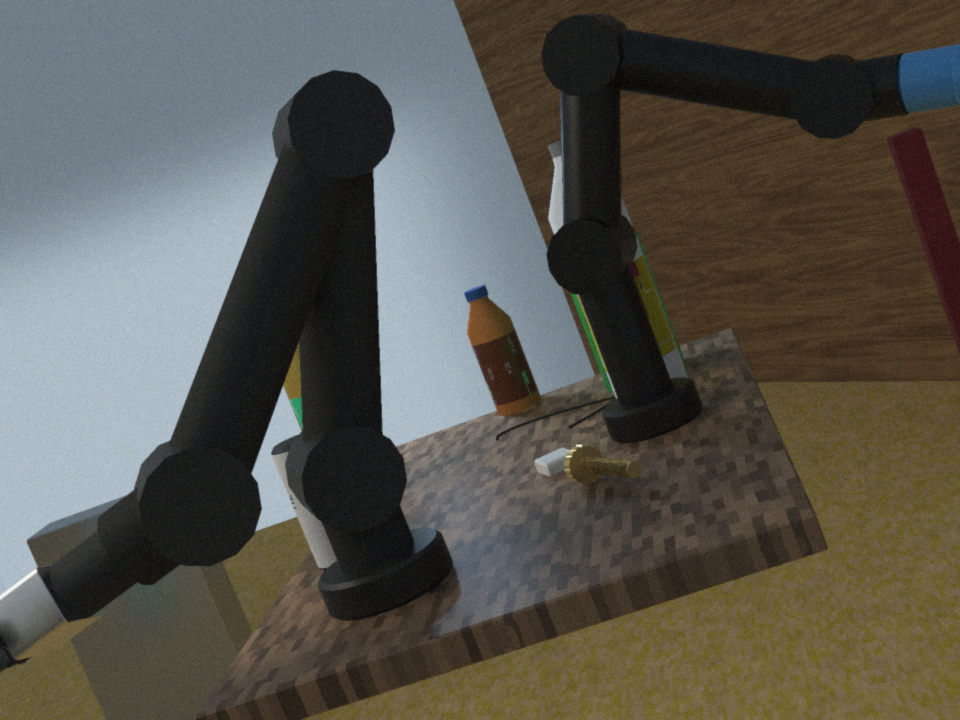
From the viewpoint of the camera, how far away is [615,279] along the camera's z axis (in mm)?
1366

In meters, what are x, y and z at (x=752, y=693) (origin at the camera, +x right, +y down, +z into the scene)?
(0.581, 0.711, 2.915)

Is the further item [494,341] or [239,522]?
[494,341]

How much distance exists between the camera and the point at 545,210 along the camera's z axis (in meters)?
6.58

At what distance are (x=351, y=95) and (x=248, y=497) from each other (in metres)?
0.35

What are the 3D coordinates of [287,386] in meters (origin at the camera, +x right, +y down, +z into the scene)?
(-0.218, 0.030, 1.547)

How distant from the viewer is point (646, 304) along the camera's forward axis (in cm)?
156.3

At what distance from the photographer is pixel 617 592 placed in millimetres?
1027

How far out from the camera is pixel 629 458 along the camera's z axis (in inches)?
53.10

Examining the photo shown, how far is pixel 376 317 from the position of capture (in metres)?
1.19

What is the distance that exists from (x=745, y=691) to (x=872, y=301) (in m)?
2.20

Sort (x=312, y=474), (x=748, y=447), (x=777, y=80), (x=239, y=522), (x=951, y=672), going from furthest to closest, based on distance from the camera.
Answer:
(x=951, y=672) > (x=777, y=80) > (x=748, y=447) > (x=312, y=474) > (x=239, y=522)

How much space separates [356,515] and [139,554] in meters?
0.19

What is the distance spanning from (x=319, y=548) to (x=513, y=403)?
0.49 meters

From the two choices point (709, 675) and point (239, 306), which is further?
point (709, 675)

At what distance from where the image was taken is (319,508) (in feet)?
3.75

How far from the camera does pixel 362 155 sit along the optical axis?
1143mm
